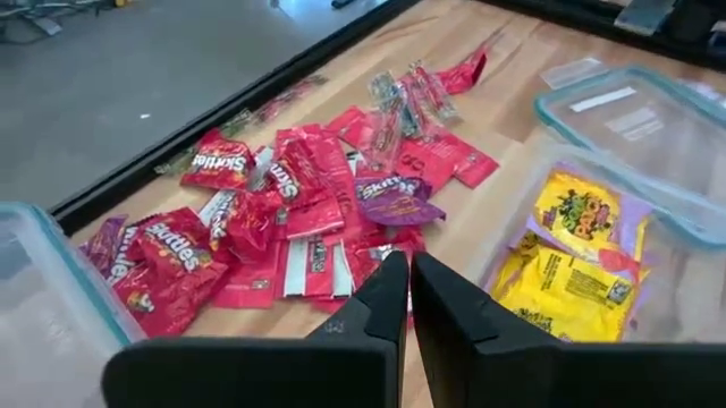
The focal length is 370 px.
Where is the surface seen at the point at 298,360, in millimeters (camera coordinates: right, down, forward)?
(-7, 15, 36)

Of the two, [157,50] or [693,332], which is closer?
[693,332]

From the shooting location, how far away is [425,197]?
33.7 cm

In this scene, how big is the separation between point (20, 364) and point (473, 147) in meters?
0.384

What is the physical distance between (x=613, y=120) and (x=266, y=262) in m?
0.404

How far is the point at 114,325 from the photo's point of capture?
0.648 ft

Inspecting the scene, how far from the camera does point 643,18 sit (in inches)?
19.79

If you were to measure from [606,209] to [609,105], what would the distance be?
0.763 feet

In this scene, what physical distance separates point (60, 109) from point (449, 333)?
7.807ft

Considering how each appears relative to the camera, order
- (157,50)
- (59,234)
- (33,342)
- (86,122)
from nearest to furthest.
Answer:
(33,342), (59,234), (86,122), (157,50)

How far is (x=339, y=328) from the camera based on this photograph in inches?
2.48

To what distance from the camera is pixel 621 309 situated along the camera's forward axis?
0.724ft

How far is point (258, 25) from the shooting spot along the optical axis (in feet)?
7.524

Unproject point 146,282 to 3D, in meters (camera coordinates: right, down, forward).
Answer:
(-0.169, 0.059, 0.281)

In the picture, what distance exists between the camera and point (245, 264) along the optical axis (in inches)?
12.02

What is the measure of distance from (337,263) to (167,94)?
77.50 inches

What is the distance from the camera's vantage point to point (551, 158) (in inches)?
14.96

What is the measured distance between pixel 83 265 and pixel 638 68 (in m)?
0.609

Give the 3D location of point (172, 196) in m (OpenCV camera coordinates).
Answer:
(-0.187, -0.010, 0.353)

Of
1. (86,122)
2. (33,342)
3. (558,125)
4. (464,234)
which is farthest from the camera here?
(86,122)

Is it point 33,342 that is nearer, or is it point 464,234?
point 33,342

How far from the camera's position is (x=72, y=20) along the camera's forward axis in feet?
7.693

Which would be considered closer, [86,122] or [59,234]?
[59,234]
